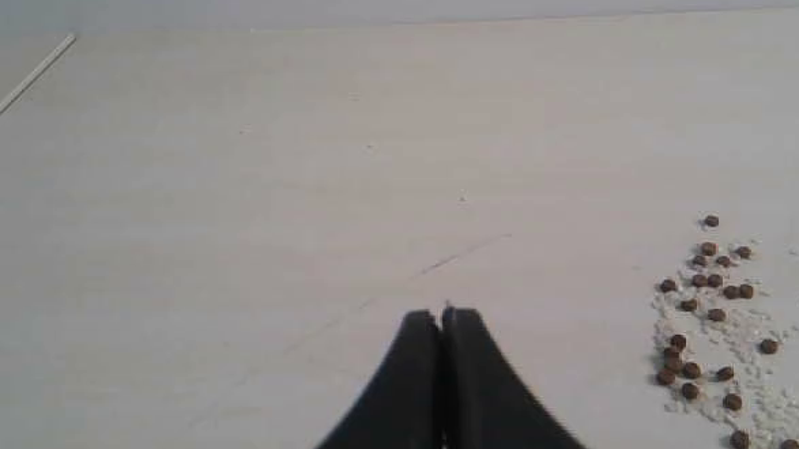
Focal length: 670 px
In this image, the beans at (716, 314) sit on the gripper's right.
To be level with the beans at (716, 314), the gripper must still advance 19.8 centimetres.
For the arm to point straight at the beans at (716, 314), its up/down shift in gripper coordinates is 11.4 centimetres down.
